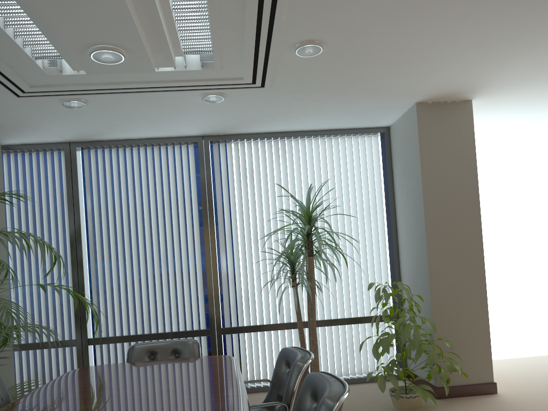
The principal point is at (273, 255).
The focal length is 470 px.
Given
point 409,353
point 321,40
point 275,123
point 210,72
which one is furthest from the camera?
point 275,123

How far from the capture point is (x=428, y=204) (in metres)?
4.84

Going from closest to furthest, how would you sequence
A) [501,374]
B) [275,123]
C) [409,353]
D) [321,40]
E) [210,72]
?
1. [321,40]
2. [210,72]
3. [409,353]
4. [275,123]
5. [501,374]

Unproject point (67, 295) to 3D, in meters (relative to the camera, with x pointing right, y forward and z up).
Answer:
(-2.42, 5.51, -0.47)

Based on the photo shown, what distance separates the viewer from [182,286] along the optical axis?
562 centimetres

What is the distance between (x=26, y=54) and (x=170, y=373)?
7.96 ft

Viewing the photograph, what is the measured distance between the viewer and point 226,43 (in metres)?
3.30

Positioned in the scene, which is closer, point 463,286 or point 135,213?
point 463,286

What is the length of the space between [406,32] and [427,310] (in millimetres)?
2761

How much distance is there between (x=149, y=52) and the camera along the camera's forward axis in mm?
3017

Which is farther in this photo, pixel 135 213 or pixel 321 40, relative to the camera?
pixel 135 213

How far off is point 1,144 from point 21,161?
0.26 metres

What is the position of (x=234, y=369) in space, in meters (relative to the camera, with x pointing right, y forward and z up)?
(-0.29, 3.38, -0.81)

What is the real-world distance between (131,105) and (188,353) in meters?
2.34

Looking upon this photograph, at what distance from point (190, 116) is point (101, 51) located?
200 cm

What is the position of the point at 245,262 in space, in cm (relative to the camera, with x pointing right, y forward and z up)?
(-33, 562, -8)

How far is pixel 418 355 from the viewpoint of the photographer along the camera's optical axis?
4398mm

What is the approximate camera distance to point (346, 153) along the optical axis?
574 cm

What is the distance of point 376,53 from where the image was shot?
3.62 metres

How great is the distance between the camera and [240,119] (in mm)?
5017

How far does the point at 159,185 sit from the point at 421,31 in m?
3.38

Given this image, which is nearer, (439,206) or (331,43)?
(331,43)

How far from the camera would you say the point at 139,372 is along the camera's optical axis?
350 centimetres
